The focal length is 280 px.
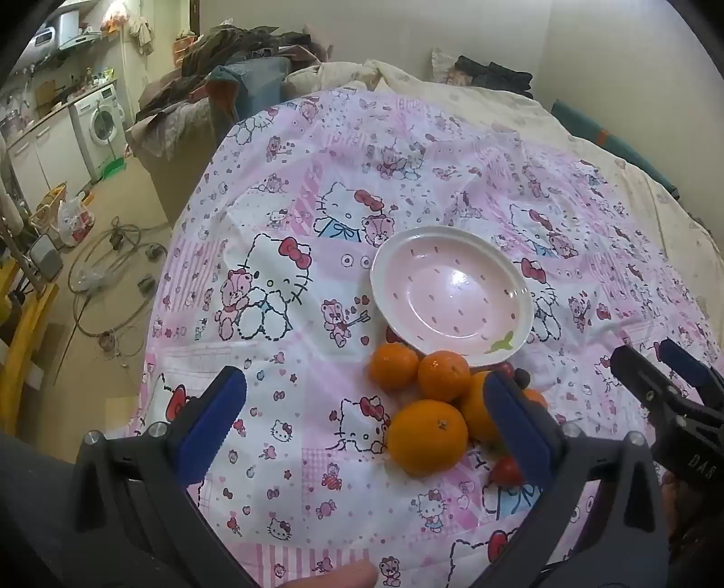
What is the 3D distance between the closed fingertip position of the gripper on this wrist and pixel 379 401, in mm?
118

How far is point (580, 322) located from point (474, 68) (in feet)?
4.93

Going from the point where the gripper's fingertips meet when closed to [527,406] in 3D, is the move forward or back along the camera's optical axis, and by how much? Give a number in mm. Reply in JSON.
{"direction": "back", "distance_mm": 57}

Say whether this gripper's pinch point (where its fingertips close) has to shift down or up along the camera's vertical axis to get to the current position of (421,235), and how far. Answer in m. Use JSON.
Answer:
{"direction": "up", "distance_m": 0.107}

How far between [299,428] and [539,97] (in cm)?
186.0

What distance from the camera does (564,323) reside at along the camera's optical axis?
11.78 inches

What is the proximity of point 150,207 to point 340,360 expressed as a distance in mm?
1531

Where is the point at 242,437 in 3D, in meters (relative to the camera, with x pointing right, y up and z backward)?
(-0.093, -0.113, -0.178)

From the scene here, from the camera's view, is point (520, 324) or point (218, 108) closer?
point (520, 324)

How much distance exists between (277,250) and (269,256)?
0.039 ft

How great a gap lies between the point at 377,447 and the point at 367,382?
0.196 ft

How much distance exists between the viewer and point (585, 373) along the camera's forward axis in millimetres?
252

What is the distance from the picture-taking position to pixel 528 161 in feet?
1.62

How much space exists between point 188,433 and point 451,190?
1.546 ft

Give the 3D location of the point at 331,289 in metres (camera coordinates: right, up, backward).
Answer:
(-0.033, 0.001, -0.291)

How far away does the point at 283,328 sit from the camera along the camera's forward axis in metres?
0.25

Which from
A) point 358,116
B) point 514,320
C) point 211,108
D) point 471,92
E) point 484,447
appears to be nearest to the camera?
point 484,447

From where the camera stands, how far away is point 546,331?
0.947 feet

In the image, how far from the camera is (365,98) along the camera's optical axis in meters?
0.63

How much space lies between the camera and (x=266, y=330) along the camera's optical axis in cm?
24.0

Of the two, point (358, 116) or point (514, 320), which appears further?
point (358, 116)

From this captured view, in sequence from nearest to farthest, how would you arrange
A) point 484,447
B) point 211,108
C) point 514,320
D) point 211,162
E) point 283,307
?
point 484,447 < point 283,307 < point 514,320 < point 211,162 < point 211,108

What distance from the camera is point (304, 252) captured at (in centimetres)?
30.9

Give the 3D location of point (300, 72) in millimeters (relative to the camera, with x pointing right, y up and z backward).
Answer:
(-189, 653, -631)

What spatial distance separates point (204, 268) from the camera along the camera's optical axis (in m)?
0.30

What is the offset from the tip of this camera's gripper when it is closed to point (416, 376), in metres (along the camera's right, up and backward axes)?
(0.045, -0.039, -0.096)
